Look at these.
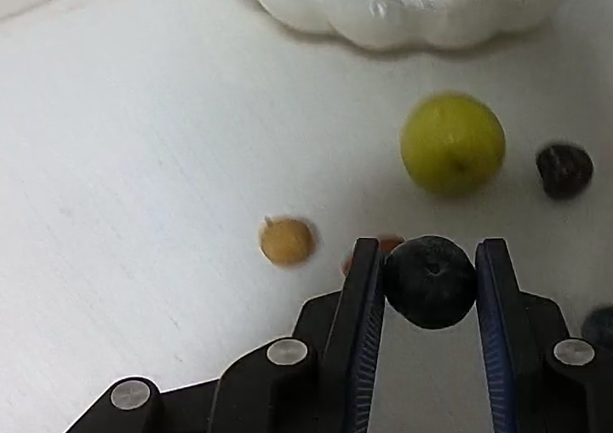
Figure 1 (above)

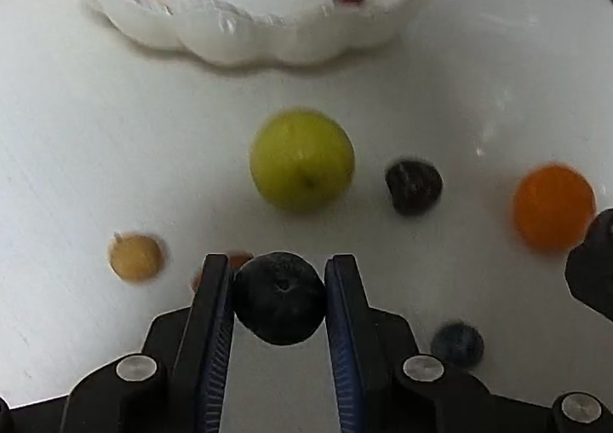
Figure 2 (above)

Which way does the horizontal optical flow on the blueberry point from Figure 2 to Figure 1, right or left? right
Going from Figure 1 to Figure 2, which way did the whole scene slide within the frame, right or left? left
